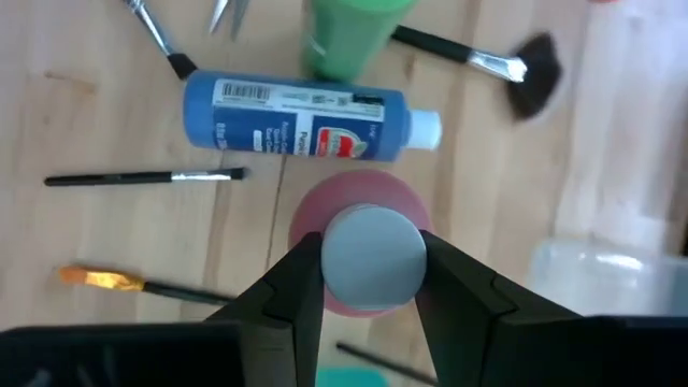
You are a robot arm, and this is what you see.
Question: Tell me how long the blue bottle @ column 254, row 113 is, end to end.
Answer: Based on the photo, the length of the blue bottle @ column 254, row 113 is estimated at 0.163 metres.

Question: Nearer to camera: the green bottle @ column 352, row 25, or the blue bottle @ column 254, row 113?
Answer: Measured from the camera, the closer of the green bottle @ column 352, row 25 and the blue bottle @ column 254, row 113 is the green bottle.

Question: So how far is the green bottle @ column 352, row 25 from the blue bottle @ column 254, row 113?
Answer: The estimated distance from the blue bottle @ column 254, row 113 to the green bottle @ column 352, row 25 is 0.088 metres.

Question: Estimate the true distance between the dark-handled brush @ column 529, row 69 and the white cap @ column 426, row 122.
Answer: Between the dark-handled brush @ column 529, row 69 and the white cap @ column 426, row 122, the distance is 0.111 metres.

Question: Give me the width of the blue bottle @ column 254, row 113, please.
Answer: A gripper closing on the blue bottle @ column 254, row 113 needs an opening of about 0.045 metres.

